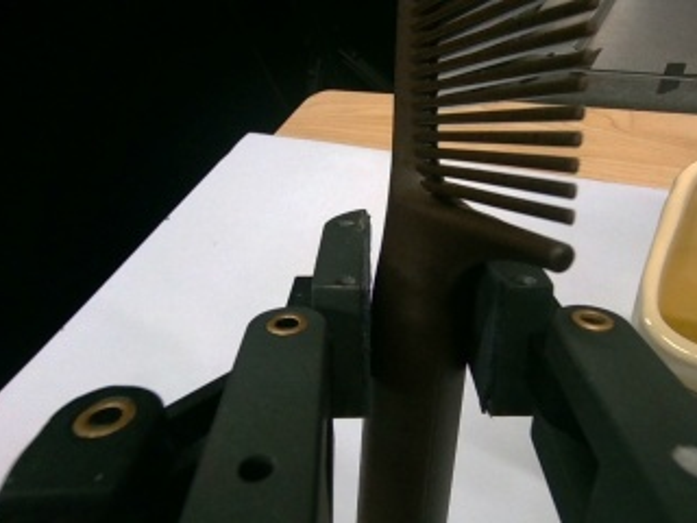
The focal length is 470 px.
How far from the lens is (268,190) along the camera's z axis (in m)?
0.417

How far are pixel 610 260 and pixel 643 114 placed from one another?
0.522 ft

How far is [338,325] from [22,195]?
3.203 feet

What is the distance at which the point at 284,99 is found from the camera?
135.1cm

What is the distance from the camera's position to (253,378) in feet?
0.215

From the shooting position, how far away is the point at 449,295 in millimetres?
89

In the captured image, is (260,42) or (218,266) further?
(260,42)

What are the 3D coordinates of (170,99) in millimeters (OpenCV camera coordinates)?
(-393, -362, 1075)

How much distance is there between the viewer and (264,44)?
1.261m

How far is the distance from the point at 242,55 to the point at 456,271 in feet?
4.178

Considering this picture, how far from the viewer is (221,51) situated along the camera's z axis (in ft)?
3.808

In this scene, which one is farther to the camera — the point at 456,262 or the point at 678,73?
the point at 678,73

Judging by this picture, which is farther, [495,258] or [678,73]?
[678,73]

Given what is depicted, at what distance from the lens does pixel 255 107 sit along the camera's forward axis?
4.186 ft

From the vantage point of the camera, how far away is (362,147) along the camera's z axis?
0.439 m

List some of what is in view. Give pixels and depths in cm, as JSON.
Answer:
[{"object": "dark brown plastic comb", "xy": [430, 251], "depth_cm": 8.9}]

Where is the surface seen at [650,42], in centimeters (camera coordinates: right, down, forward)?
(90.4, -65.7, 135.4)

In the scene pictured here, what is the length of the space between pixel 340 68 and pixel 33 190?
0.844 m
